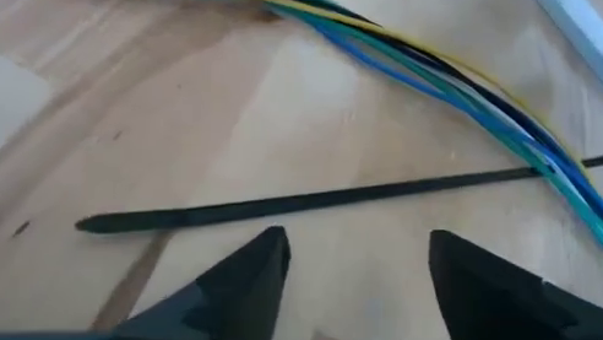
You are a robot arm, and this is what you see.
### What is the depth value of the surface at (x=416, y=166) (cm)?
Somewhere near 12.6 cm.

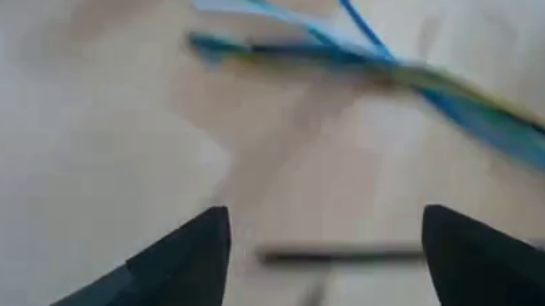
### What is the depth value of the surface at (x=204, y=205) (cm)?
Somewhere near 13.1 cm.

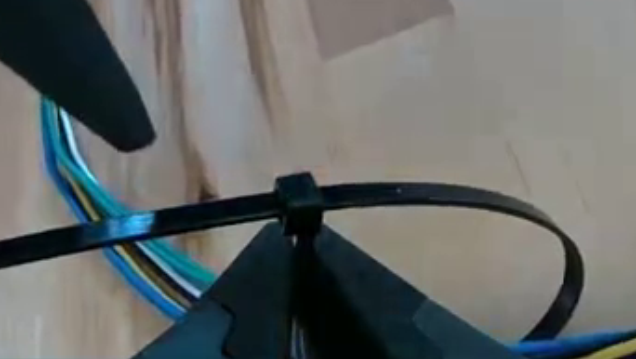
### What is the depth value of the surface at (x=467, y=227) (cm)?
Somewhere near 16.8 cm.

